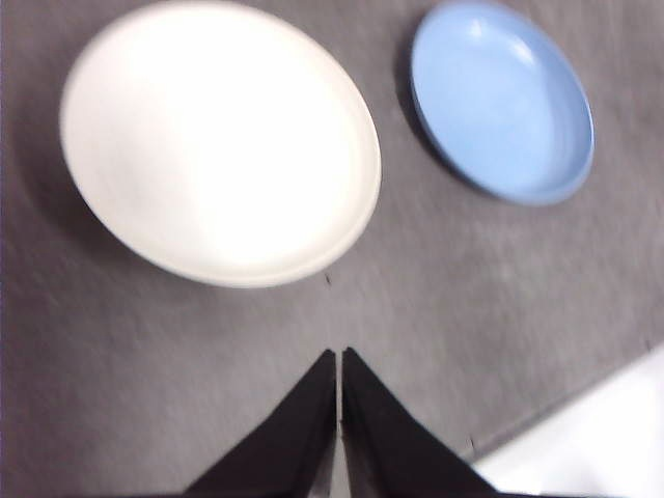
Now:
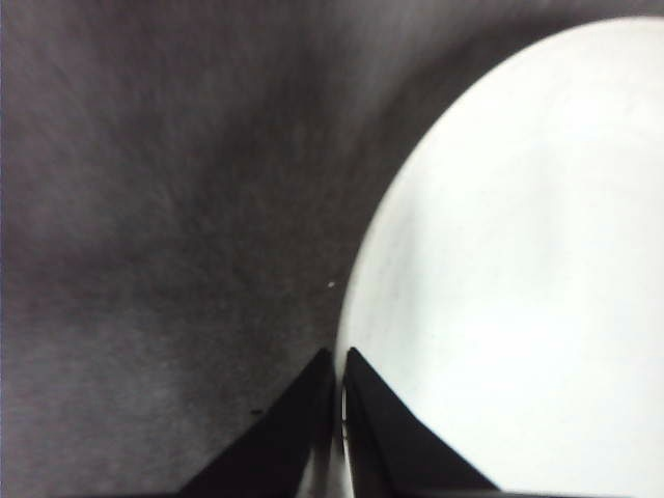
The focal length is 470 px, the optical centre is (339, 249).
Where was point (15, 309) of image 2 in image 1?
out of view
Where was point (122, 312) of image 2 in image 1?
out of view
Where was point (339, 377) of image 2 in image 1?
on the gripper
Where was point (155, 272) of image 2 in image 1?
out of view
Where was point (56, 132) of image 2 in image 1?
out of view
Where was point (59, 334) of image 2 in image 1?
out of view
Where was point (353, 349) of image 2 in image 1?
on the gripper
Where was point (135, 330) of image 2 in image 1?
out of view
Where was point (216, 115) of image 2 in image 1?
out of view
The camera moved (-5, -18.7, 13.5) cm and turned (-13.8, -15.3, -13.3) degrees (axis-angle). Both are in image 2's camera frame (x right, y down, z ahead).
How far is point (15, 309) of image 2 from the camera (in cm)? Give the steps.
In image 1: out of view, so can't triangulate
Estimated depth ~ 14.1 cm
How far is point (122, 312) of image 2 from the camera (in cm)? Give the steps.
In image 1: out of view, so can't triangulate
Estimated depth ~ 14.7 cm
